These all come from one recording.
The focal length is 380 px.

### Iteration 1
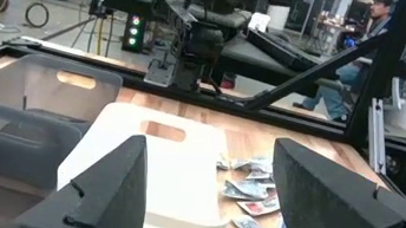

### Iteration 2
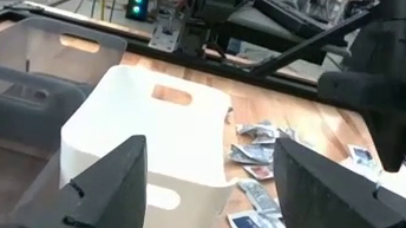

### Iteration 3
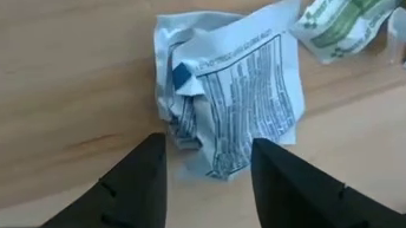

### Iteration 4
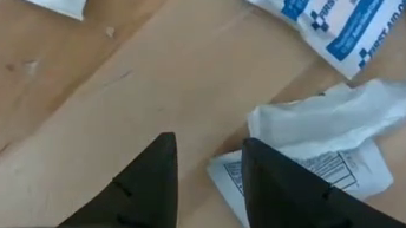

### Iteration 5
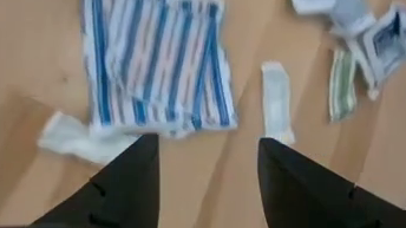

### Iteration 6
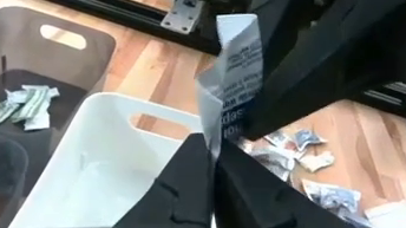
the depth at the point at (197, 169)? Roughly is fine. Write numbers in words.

Eight centimetres.

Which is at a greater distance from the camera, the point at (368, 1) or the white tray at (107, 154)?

The white tray at (107, 154).

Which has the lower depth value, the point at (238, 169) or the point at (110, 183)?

The point at (238, 169).

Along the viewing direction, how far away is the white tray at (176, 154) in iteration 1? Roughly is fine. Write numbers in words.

Forty-two centimetres.

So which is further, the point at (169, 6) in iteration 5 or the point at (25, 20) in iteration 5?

The point at (169, 6) in iteration 5.

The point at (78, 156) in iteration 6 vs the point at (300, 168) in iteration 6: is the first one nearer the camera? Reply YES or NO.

YES.

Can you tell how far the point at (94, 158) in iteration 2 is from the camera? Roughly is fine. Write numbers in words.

Twenty-nine centimetres.

